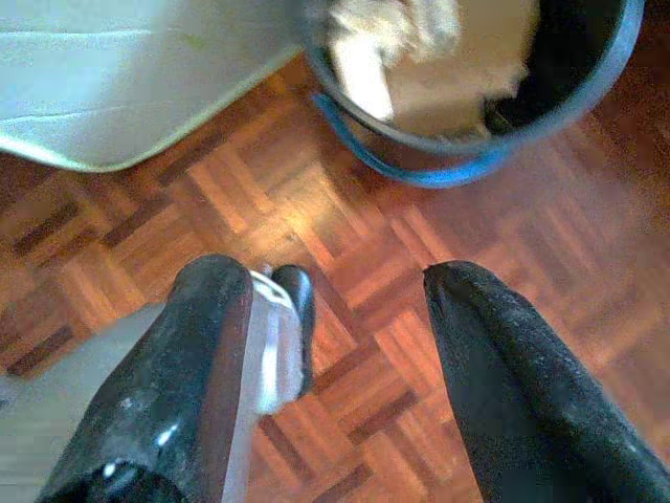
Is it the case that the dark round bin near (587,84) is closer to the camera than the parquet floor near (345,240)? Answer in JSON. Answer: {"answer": true}
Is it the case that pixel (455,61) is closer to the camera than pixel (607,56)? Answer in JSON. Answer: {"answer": false}
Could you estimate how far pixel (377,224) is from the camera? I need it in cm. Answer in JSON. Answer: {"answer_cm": 66.2}
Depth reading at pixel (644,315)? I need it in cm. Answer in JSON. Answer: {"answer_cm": 65.6}
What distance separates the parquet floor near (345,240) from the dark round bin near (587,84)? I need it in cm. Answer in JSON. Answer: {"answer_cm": 38.5}
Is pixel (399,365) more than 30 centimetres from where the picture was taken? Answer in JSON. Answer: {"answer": true}
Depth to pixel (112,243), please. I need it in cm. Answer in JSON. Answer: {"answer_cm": 68.1}
